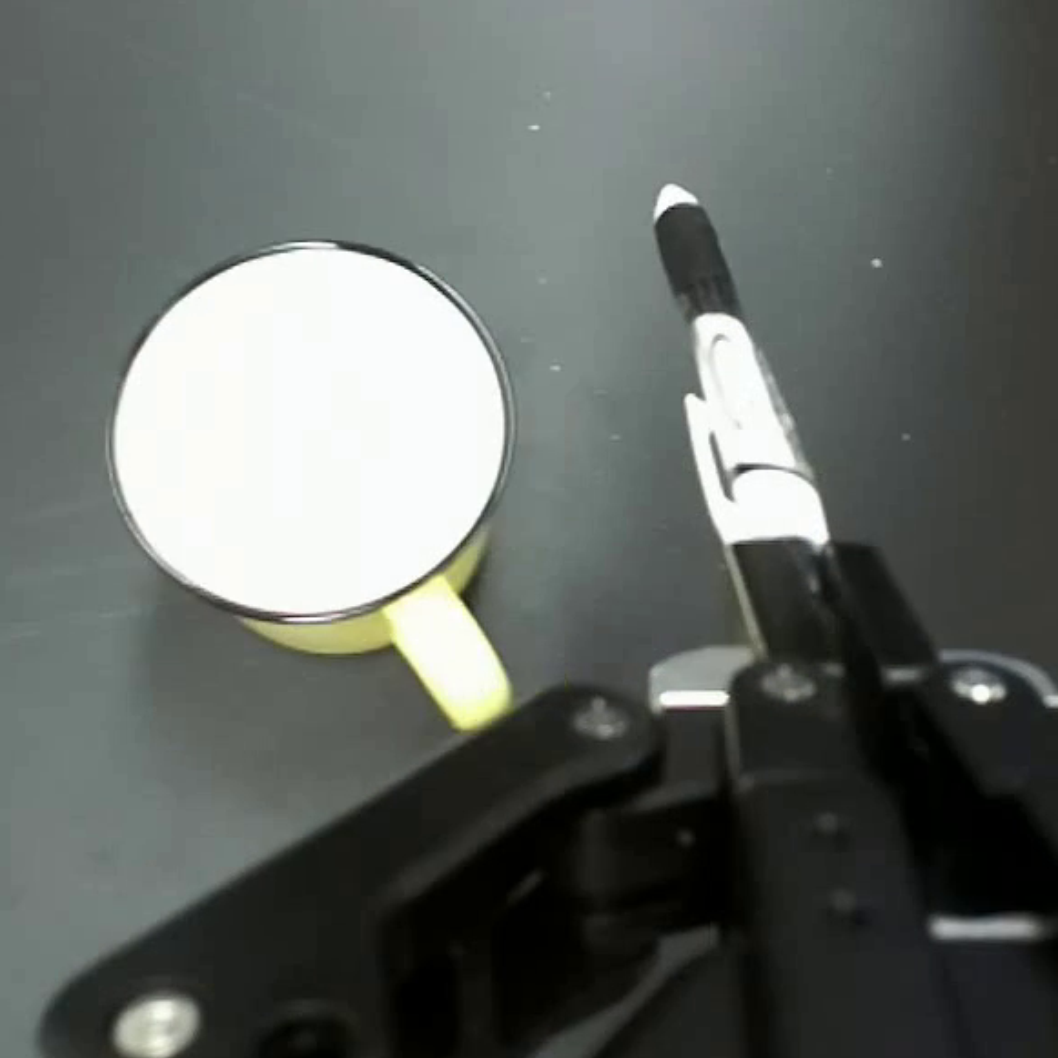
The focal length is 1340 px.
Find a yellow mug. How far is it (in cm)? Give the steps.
Location: (317, 406)
Opposite edges: (268, 638), (437, 277)
Apparent span = √((437 − 268)² + (638 − 277)²) = 399 px
Physical span ≈ 9.5 cm
Depth = focal length × physical span ÷ apparent span = 1340 × 9.5 ÷ 399 = 31.9 cm
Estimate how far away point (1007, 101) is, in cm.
45.0
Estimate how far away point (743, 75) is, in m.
0.45
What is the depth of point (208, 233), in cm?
41.7
